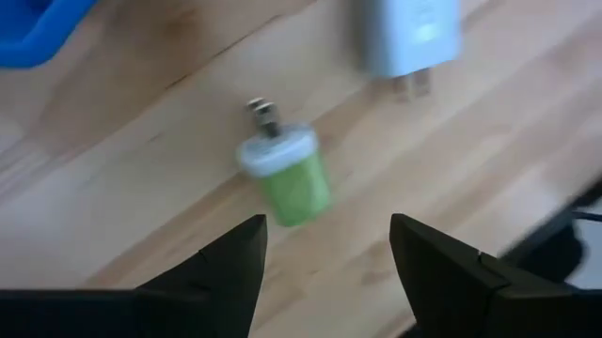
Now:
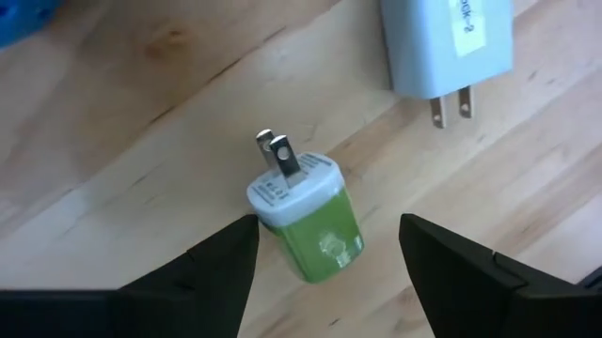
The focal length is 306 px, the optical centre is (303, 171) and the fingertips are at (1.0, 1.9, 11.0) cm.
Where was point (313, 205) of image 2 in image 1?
[290, 161]
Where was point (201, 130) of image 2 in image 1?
[205, 98]
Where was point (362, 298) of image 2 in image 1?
[337, 249]
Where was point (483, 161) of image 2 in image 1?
[439, 134]
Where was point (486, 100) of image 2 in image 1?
[442, 83]
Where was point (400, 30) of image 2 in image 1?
[371, 23]
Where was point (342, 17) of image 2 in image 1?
[325, 10]
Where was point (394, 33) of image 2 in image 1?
[367, 25]
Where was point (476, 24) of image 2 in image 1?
[433, 20]
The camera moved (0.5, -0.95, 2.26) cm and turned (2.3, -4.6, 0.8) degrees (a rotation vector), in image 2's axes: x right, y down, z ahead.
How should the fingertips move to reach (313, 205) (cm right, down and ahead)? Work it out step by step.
Match in image 1: (290, 161)
Lens distortion: small
With the camera's turn undone = (290, 161) rotated by (-2.3, 4.6, -0.8) degrees = (315, 173)
Disparity in y = 173 - 205 = -32 px
Pixels from centre = 173 - 171 = 2 px
Depth = (focal length * move down - pixels from centre * move ahead) / disparity = (306 * (-0.95) - 2 * 2.26) / (-32) = (-290.7 - 4.52) / (-32) = -295.22 / (-32) = 9.2 cm
Right of the camera = (x - centre x) * depth / focal length = (313 - 303) * 9.2 / 306 = 0.3 cm
Down from the camera = (y - centre y) * depth / focal length = (205 - 171) * 9.2 / 306 = 1.0 cm
From the fingertips = (right, down, depth) - fingertips = (0.3, 1.0, 9.2) - (1.0, 1.9, 11.0) = (-0.7, -0.9, -1.8) cm
Between the fingers? maybe
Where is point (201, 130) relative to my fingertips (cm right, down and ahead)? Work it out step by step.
Match in image 1: (205, 98)
Lens distortion: small
With the camera's turn undone = (205, 98) rotated by (-2.3, 4.6, -0.8) degrees = (231, 113)
Disparity in x = 231 - 201 = 30 px
Pixels from centre = 231 - 303 = -72 px
Depth = (focal length * move right - pixels from centre * move ahead) / disparity = (306 * 0.5 - (-72) * 2.26) / 30 = (153 - (-162.72)) / 30 = 315.72 / 30 = 10.5 cm
Right of the camera = (x - centre x) * depth / focal length = (201 - 303) * 10.5 / 306 = -3.5 cm
Down from the camera = (y - centre y) * depth / focal length = (130 - 171) * 10.5 / 306 = -1.4 cm
From the fingertips = (right, down, depth) - fingertips = (-3.5, -1.4, 10.5) - (1.0, 1.9, 11.0) = (-4.5, -3.3, -0.5) cm
Between the fingers? no
